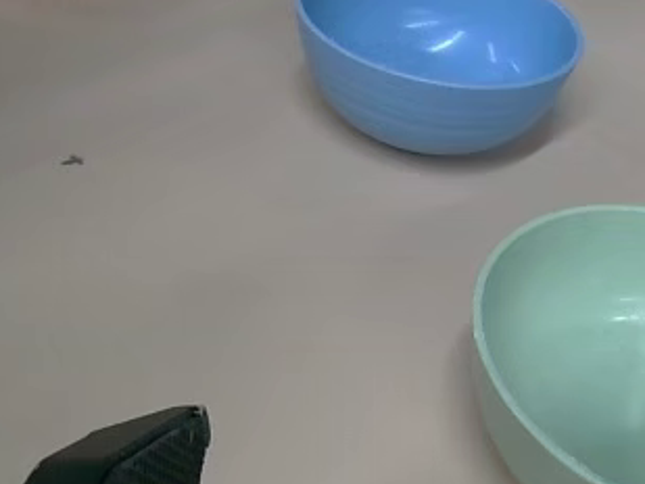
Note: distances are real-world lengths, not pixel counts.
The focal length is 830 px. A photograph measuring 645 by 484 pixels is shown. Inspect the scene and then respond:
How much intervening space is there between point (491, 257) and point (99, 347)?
0.447 ft

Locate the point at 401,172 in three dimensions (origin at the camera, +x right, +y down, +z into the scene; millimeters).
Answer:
(36, -31, 374)

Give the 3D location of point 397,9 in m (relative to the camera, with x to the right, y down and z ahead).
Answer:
(0.039, -0.118, 0.435)

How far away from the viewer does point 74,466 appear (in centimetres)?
7.7

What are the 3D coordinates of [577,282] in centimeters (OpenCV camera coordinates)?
(9.2, 1.5, 29.2)

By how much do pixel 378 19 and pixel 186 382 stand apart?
233 mm

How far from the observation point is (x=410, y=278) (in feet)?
1.052

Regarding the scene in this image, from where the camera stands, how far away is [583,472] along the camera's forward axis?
0.206 metres

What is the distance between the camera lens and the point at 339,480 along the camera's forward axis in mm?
252

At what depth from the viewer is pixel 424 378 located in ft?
0.928

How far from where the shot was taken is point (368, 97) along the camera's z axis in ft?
1.199

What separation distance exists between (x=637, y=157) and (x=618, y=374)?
16.0 cm

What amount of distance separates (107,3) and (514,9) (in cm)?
21.7

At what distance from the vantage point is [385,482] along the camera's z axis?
0.252 meters

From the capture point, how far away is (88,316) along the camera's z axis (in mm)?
298

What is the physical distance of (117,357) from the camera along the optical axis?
0.934 ft
